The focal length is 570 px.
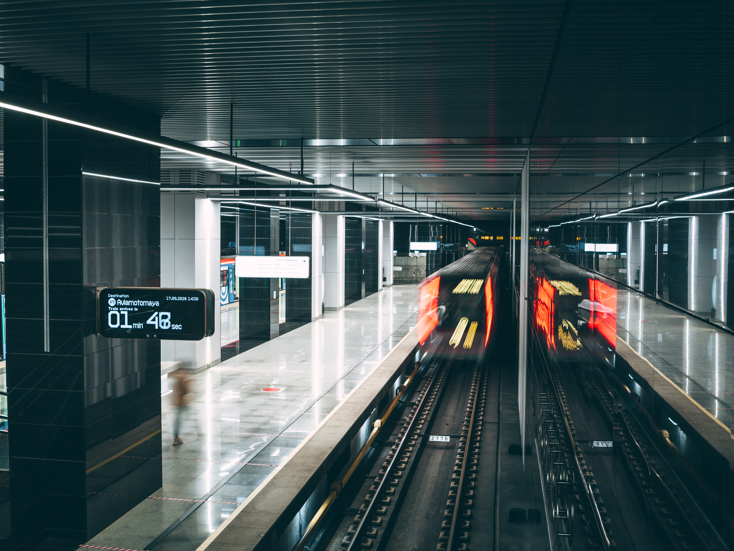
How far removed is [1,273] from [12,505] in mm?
8029

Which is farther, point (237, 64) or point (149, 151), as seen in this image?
point (149, 151)

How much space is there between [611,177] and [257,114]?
5.51 meters

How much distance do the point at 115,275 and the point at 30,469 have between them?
2.52 metres

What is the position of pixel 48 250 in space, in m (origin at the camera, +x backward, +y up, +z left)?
(-6.91, 0.29, 3.81)

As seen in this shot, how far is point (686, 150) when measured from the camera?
1595 mm

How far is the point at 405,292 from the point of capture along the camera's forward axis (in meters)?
36.5

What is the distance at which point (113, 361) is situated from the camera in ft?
24.1

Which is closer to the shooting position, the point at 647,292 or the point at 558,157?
the point at 647,292

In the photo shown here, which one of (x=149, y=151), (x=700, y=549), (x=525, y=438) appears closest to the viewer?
(x=700, y=549)

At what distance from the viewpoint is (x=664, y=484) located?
156cm

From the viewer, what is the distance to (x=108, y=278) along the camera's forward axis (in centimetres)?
733

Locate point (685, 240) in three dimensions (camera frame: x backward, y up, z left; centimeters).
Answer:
(-158, 10, -88)

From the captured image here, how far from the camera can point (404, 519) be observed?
8.70 meters

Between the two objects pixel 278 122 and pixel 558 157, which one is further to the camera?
pixel 278 122

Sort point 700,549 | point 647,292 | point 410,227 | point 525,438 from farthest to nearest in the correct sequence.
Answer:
point 410,227 → point 525,438 → point 647,292 → point 700,549

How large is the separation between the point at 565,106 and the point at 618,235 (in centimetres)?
301

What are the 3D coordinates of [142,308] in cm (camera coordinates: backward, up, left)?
(-694, -39, 270)

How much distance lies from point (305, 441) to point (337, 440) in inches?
21.4

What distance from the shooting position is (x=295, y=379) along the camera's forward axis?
14156mm

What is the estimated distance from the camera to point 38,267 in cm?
697

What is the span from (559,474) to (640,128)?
17.3 feet

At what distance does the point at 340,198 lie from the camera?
1289 centimetres
